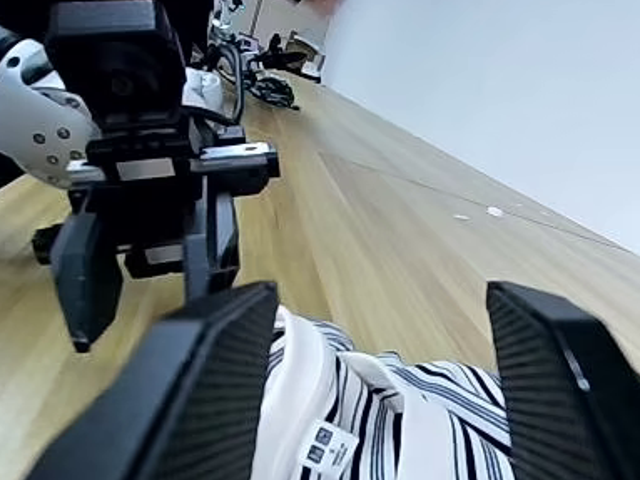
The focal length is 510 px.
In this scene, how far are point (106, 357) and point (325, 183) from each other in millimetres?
527

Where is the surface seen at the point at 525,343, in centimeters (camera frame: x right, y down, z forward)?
(3.3, 1.7, 8.0)

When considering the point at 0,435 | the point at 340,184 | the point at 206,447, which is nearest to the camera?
the point at 206,447

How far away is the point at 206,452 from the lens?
0.07 metres

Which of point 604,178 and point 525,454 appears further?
point 604,178

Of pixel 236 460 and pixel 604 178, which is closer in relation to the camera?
pixel 236 460

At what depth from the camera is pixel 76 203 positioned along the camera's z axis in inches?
8.73

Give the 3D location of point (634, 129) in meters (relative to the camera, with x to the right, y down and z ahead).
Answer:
(0.560, -0.196, 0.895)

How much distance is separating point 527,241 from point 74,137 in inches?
24.74

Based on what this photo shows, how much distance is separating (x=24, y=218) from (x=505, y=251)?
534 mm

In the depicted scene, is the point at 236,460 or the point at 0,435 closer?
the point at 236,460

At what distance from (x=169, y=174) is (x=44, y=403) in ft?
0.37

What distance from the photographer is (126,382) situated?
0.07 metres

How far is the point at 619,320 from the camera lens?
521 mm

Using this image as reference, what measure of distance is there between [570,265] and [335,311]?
456 millimetres

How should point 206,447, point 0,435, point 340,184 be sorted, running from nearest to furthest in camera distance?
point 206,447 < point 0,435 < point 340,184

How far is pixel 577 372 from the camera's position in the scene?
2.53 inches

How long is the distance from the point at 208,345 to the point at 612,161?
1030mm

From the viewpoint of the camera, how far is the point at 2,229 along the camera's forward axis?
341 mm

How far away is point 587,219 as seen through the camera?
3.127 feet

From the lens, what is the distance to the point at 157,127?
0.23 metres

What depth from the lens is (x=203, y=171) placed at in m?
0.23

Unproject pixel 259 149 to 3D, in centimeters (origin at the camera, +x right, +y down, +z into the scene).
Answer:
(-2.8, -4.2, 23.7)
